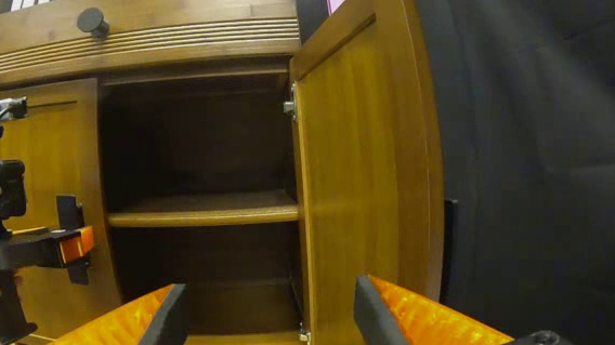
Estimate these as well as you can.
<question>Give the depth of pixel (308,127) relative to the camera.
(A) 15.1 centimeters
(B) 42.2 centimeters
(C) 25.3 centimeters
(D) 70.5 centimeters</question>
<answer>B</answer>
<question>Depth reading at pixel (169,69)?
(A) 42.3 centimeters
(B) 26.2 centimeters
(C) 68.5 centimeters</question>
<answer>A</answer>
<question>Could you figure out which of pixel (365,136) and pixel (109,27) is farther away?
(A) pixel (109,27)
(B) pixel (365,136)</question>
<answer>A</answer>
